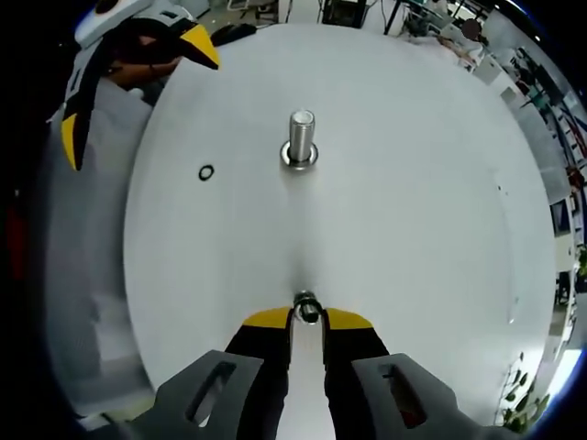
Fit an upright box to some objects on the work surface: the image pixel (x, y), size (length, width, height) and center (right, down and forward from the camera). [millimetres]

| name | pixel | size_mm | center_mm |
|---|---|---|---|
| silver metal bolt | [300, 152] | [34, 22, 66] | [5, -62, 159] |

